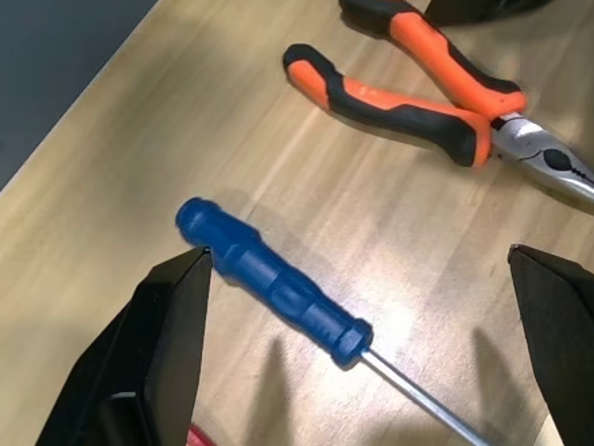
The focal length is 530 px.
Tell me the distance from the viewpoint to point column 268, row 383.
(A) 2010 millimeters (B) 429 millimeters (C) 929 millimeters (D) 198 millimeters
Answer: D
need distance point column 352, row 37 to point column 391, row 369
(A) 150 millimeters (B) 260 millimeters
Answer: A
Which of these two is further from the camera: point column 449, row 318, point column 352, row 37?
(A) point column 449, row 318 (B) point column 352, row 37
Answer: B
I need the actual distance from point column 268, row 383 to point column 449, row 318, not the on-screen one.
(A) 72 millimeters (B) 9 millimeters (C) 18 millimeters (D) 36 millimeters
Answer: A
How far would I have to move to get from point column 175, row 150 to point column 427, row 202 in a straight line?
(A) 63 millimeters (B) 111 millimeters (C) 195 millimeters
Answer: B
